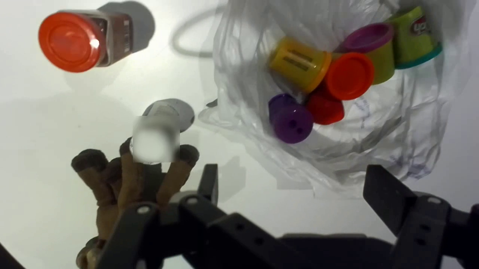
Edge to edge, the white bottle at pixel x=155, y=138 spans 0.047 m.
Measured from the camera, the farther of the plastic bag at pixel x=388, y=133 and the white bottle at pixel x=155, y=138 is the plastic bag.
